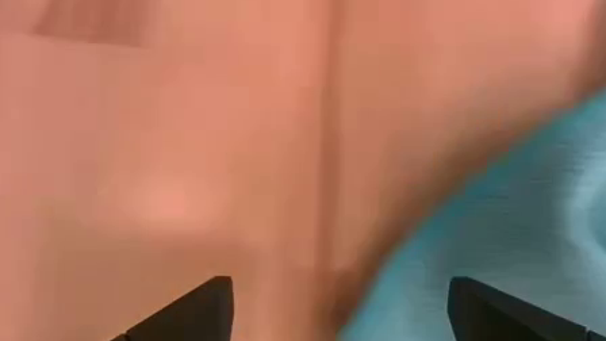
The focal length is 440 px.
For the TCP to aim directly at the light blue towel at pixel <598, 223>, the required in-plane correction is 8.5 centimetres right and 0.4 centimetres up.
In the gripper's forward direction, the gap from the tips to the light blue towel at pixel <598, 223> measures 4.1 centimetres.
